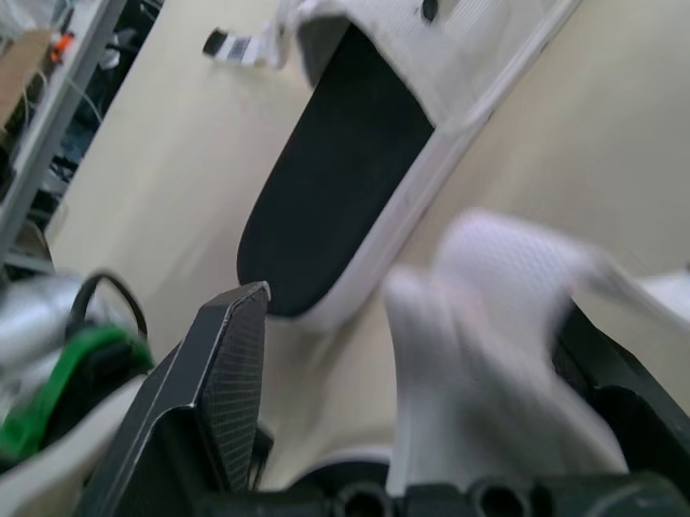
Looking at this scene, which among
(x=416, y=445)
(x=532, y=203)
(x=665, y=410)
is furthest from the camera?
(x=532, y=203)

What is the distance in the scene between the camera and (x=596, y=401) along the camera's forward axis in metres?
0.066

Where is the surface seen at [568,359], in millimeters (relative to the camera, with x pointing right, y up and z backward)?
(37, -17, -70)

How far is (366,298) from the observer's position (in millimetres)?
175

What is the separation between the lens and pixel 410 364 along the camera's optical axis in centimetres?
8.4

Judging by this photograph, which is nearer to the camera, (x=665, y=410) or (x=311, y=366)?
(x=665, y=410)

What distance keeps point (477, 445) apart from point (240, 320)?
0.164 ft

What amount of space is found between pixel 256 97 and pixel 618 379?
0.291 metres

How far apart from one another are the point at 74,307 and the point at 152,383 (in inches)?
5.18

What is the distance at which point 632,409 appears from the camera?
0.063m

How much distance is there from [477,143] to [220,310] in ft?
0.428

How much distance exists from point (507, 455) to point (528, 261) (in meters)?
0.035

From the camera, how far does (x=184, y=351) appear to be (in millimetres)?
71

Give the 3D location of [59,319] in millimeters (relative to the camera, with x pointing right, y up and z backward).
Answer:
(-117, -24, -171)

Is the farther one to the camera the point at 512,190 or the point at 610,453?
the point at 512,190

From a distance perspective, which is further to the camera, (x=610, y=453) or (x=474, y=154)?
(x=474, y=154)

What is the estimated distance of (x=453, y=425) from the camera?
8.0 centimetres

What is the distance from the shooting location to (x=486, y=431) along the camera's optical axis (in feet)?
0.250

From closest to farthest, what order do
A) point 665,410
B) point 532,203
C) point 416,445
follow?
point 665,410 → point 416,445 → point 532,203

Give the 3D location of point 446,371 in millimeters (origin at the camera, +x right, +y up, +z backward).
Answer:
(19, -21, -78)

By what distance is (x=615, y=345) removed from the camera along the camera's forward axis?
7.1 cm

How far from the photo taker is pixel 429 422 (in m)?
0.082

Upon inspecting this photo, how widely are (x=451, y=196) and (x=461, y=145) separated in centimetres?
2.0
